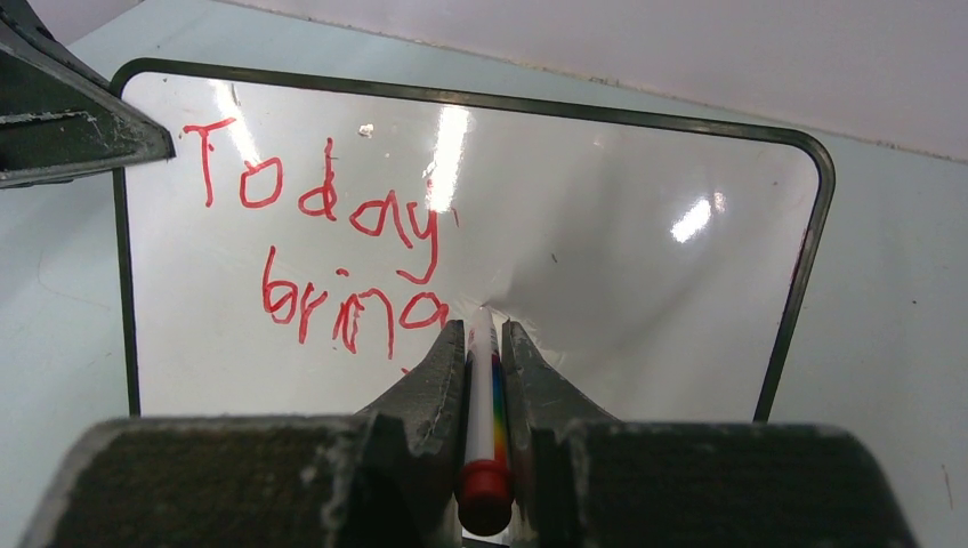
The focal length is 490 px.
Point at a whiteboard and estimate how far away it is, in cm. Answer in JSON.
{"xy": [357, 208], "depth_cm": 20.8}
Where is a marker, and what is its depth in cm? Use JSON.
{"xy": [485, 493], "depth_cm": 7.3}
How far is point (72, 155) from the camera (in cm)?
20.5
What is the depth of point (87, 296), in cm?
35.0
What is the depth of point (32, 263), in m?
0.368
